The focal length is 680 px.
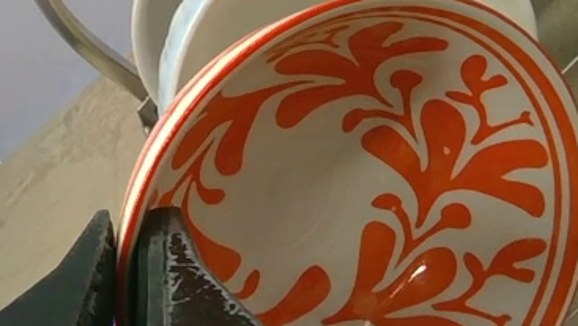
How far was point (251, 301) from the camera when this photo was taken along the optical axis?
16.6 centimetres

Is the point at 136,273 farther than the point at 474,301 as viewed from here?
No

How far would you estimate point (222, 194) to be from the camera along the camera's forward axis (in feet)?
0.51

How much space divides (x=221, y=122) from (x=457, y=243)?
0.227ft

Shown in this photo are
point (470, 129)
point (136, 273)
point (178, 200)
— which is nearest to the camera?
point (136, 273)

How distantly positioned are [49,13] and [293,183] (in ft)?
0.61

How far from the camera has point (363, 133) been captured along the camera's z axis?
16.9 cm

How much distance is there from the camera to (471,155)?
172 mm

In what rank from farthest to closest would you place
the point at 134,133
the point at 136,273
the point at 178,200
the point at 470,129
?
the point at 134,133 → the point at 470,129 → the point at 178,200 → the point at 136,273

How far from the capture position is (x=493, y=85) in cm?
16.3

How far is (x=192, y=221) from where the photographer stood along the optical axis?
152 millimetres

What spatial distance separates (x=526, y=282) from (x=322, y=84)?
6.9cm

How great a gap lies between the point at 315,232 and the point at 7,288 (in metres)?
0.41

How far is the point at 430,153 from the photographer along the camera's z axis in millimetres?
173

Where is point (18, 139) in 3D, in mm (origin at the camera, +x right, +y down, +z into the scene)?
(-283, -23, 677)

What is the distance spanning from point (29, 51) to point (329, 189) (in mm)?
515

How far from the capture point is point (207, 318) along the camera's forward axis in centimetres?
8.2

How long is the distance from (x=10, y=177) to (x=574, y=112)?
1.871 feet

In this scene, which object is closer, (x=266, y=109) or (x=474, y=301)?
(x=266, y=109)

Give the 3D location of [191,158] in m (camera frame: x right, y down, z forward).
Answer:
(-0.021, -0.001, 0.145)

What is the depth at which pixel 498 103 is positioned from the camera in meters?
0.17

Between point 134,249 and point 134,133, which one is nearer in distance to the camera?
point 134,249

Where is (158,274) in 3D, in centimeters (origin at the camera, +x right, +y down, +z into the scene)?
(-1.9, 1.6, 9.7)
